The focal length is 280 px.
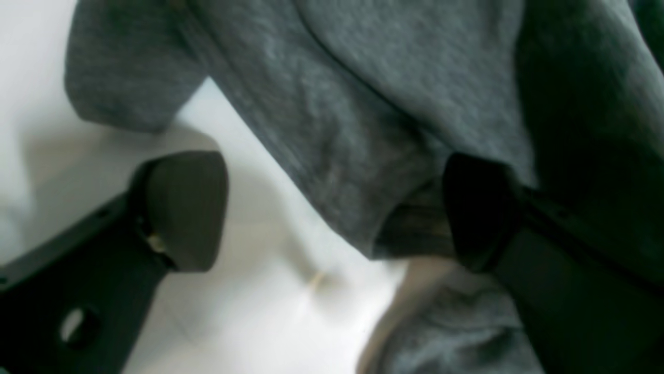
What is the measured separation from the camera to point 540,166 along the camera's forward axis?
0.10m

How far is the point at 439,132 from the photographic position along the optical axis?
0.10 m

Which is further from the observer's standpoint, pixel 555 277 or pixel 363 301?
pixel 363 301

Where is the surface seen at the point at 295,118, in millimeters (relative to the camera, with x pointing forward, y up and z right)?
(93, 22, -12)

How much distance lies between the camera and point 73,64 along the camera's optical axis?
8.3 centimetres

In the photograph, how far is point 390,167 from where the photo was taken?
93 millimetres

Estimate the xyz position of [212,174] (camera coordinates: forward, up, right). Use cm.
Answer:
(8.6, 0.4, -3.6)

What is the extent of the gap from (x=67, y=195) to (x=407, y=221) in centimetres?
13.0

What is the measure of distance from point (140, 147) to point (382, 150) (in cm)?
8.9

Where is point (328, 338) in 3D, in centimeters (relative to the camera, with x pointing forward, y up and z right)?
(11.9, -6.3, -0.1)

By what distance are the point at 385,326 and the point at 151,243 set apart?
3.90 inches

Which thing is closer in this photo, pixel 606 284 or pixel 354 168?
pixel 606 284

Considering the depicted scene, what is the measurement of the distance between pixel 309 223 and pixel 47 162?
105 mm

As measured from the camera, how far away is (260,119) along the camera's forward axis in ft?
0.31

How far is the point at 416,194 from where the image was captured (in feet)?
0.31

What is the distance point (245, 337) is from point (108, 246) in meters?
0.08

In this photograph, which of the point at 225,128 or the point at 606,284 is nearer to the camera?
the point at 606,284

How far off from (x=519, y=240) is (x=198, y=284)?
11.2 cm

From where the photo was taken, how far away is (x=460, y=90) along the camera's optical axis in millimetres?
96

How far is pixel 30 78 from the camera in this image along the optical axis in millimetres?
110

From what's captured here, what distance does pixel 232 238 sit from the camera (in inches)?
4.62
